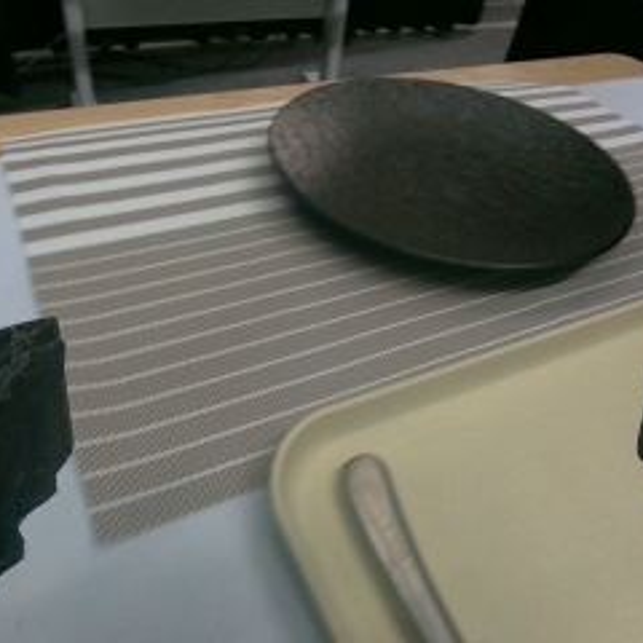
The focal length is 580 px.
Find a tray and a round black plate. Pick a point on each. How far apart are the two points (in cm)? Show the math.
Tray: at (558, 539), depth ≈ 19.2 cm
Round black plate: at (435, 167), depth ≈ 35.2 cm
Difference across the image ≈ 16.6 cm
Depth difference = 35.2 − 19.2 = 16.0 cm
Total distance = √(difference across the image² + depth difference²) = √(16.6² + 16.0²) = 23.1 cm
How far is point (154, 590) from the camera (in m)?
0.17
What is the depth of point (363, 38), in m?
2.29
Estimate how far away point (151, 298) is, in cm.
25.8
